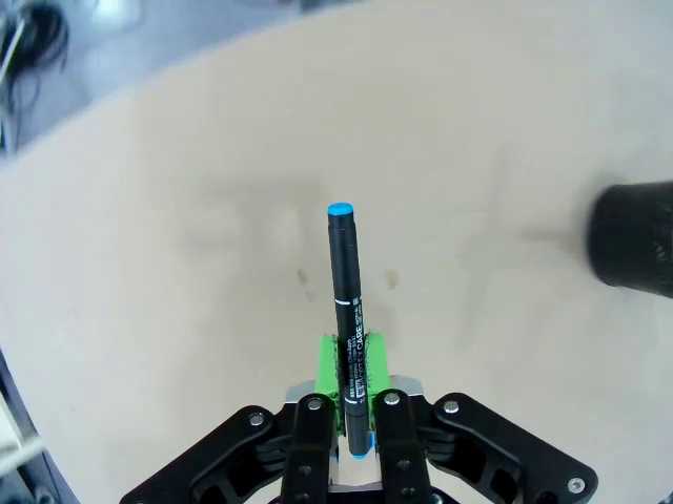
(1) Is it the spot at pixel x=564, y=258 or the spot at pixel x=151, y=69 that's closer to the camera?
Solution: the spot at pixel x=564, y=258
(2) Please verify whether the lens is less than 50 centimetres from the spot at pixel x=102, y=36.
Solution: no
(3) Looking at this photo, what's the depth of the spot at pixel x=315, y=363? Use cm.
Solution: 25.4 centimetres
(4) How far from the camera would you say the spot at pixel x=608, y=152 is? Use cm.
Solution: 23.3 centimetres
(5) What's the range from the camera to the spot at pixel x=643, y=165? Use cm.
Solution: 23.3 centimetres
(6) I want to know how far the spot at pixel x=564, y=258 is from the spot at pixel x=151, y=69. Use cm.
Solution: 132.9 centimetres
(7) Checking: how far is the spot at pixel x=226, y=216 from my camera right now? Use cm.
Solution: 24.4 centimetres
